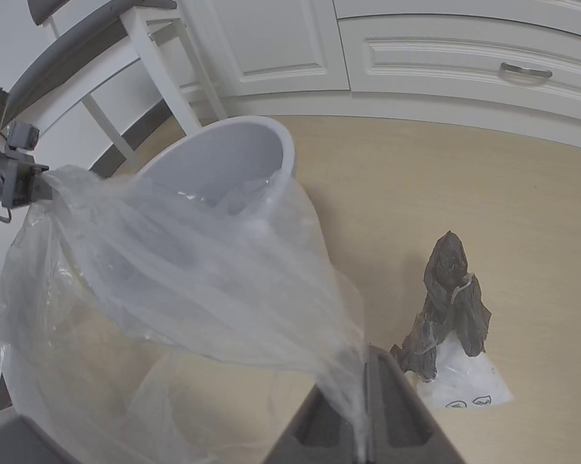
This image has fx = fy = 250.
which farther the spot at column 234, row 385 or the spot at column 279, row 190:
the spot at column 234, row 385
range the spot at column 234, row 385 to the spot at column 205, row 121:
90.5 cm
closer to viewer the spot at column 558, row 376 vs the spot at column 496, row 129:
the spot at column 558, row 376
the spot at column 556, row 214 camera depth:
27.4 cm
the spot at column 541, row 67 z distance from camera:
25.3 cm
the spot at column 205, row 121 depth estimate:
92.3 cm
